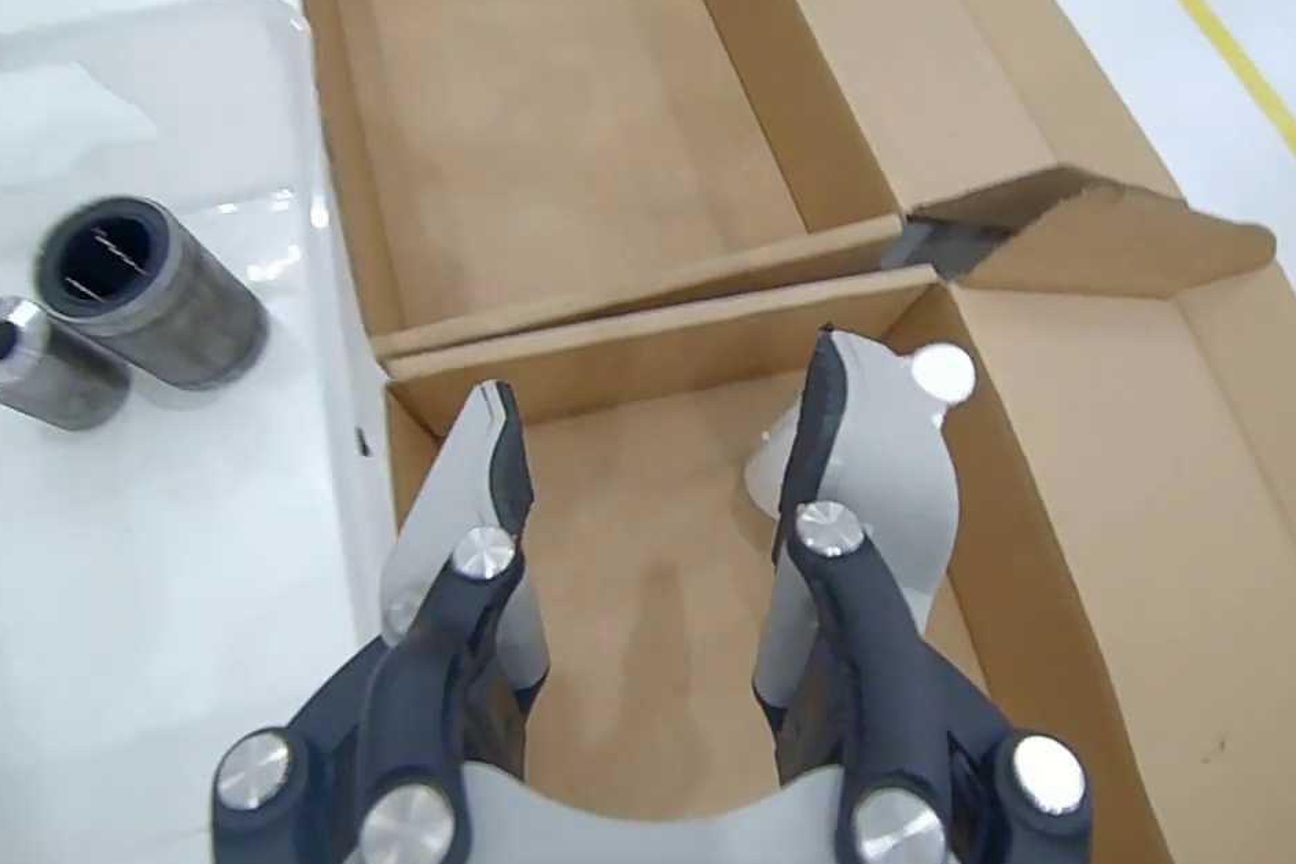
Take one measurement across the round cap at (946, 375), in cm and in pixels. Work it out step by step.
Actual size ~ 1.7 cm
Edge pixels: (925, 345), (965, 401)
Size in the image = sqrt((965 - 925)**2 + (401 - 345)**2) = 69 px
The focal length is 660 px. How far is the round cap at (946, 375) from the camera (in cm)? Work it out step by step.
Distance = focal length * actual size / size in the image = 660 * 1.7 / 69 = 16.3 cm
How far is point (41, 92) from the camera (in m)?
0.231
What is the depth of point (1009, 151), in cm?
36.5
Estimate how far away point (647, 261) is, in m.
0.320
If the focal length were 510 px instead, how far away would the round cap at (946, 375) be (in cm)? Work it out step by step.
Distance = focal length * actual size / size in the image = 510 * 1.7 / 69 = 12.6 cm
